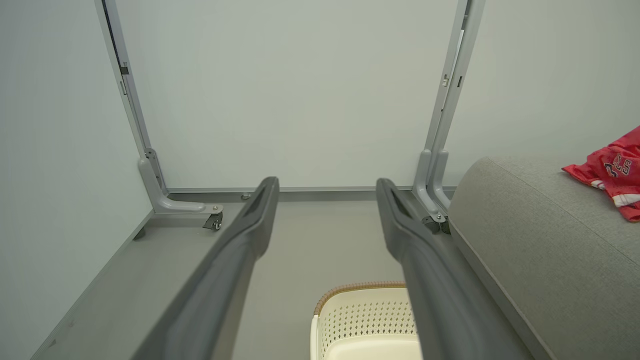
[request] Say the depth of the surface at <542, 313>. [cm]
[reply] 42 cm
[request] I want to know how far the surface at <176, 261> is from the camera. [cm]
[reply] 70 cm
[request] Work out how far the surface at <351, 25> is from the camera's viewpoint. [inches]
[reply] 27 in
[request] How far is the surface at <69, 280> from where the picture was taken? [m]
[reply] 0.46 m
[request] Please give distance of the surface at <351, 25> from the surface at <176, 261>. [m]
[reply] 0.85 m
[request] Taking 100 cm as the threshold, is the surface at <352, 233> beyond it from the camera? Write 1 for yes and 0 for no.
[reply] 0
